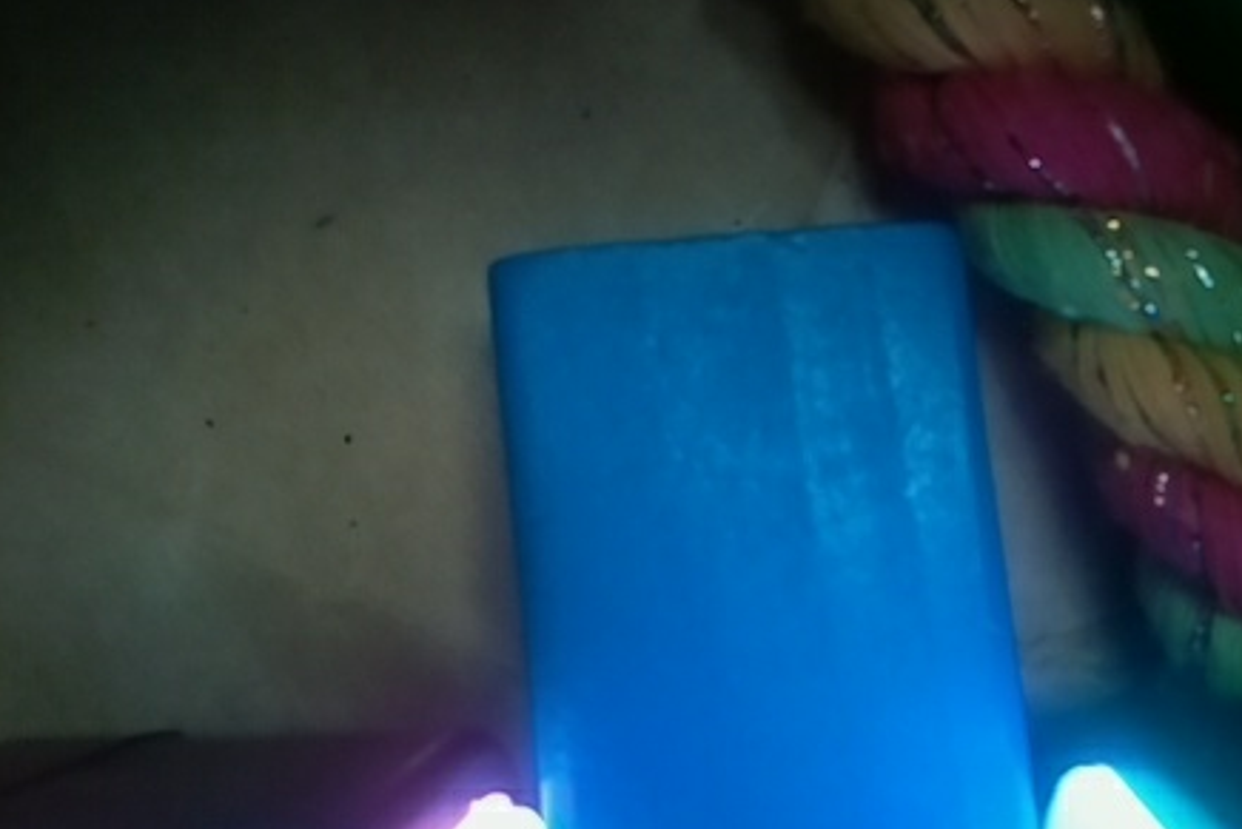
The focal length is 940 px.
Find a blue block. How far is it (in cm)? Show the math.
Location: (779, 690)
Edges: (533, 716), (1015, 667)
Size in the image = √((1015 − 533)² + (716 − 667)²) = 484 px
Real size ≈ 3.0 cm
Depth = focal length × real size ÷ size in the image = 940 × 3.0 ÷ 484 = 5.8 cm
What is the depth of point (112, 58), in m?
0.07
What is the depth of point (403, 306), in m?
0.08
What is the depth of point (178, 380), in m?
0.07
